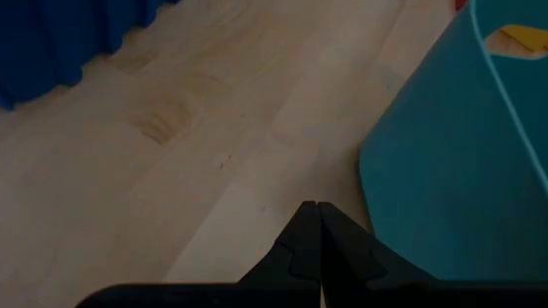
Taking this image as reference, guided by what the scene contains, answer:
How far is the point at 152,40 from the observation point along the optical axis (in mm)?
213

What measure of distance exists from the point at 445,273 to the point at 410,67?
21.0 centimetres

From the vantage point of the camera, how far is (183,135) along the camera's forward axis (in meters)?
0.191

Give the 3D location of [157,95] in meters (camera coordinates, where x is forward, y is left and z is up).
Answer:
(0.197, 0.070, 0.035)

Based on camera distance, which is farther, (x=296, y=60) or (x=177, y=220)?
(x=296, y=60)

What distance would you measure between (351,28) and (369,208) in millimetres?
171

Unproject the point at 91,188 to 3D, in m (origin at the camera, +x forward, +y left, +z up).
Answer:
(0.164, 0.092, -0.017)

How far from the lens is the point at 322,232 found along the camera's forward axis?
0.266 feet

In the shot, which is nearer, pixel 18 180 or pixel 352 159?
pixel 18 180

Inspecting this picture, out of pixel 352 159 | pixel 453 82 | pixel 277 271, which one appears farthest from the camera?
pixel 352 159

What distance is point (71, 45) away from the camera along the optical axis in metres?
0.169

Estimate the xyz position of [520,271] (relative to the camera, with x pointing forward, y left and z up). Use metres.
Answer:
(0.092, -0.075, -0.036)

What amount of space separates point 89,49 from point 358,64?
19.2 cm

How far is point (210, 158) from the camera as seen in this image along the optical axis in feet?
0.620

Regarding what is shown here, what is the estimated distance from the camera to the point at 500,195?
9.8 cm

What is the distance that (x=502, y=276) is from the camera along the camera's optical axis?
0.321 feet

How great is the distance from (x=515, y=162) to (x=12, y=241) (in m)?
0.201

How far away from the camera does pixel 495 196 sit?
10.0 centimetres

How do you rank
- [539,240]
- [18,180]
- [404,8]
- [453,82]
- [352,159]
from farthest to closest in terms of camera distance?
[404,8], [352,159], [18,180], [453,82], [539,240]

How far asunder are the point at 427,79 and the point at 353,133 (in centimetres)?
9.5

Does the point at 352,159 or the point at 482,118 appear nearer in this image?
the point at 482,118

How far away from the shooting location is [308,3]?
10.94 inches
